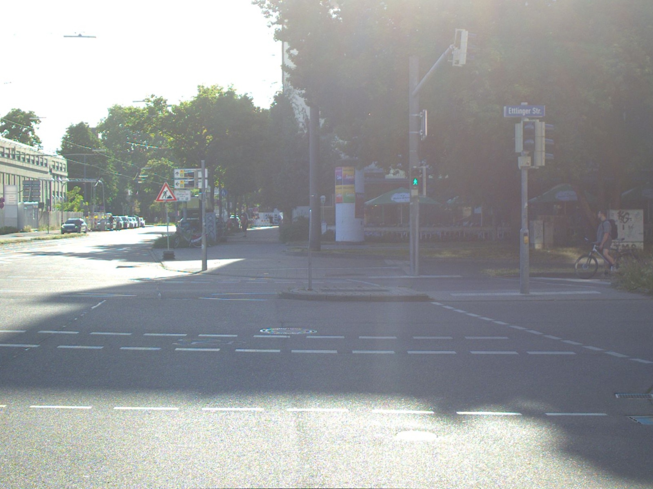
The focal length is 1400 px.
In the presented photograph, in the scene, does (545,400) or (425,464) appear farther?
(545,400)

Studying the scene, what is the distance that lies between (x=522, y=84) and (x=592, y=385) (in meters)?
30.6

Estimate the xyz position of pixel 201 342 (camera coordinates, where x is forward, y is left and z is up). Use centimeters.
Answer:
(1735, 155, -122)

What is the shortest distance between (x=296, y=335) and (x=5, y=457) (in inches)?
378

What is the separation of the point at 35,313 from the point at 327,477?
44.4ft

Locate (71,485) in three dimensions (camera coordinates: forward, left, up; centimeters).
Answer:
(811, 148, -140)

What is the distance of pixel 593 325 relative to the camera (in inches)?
785

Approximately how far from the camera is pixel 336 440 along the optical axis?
1004cm

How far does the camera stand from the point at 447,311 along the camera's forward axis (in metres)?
22.5

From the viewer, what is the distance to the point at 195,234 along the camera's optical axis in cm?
6677

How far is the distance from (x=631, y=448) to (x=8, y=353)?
8.05 meters

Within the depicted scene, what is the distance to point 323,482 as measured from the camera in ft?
27.5

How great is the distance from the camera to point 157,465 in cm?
887

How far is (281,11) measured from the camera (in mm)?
52442

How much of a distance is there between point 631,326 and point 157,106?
60590mm

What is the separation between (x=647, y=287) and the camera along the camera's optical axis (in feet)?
84.1

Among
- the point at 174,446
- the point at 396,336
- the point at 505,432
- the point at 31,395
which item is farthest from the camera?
the point at 396,336

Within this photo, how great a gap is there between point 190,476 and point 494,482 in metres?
1.85

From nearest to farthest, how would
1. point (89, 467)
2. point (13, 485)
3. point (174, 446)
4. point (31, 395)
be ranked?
point (13, 485), point (89, 467), point (174, 446), point (31, 395)

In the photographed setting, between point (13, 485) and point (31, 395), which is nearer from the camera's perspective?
point (13, 485)

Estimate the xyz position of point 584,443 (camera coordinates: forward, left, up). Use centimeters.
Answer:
(1022, -188, -144)

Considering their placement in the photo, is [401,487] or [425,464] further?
[425,464]

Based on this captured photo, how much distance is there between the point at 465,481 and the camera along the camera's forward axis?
8.70m
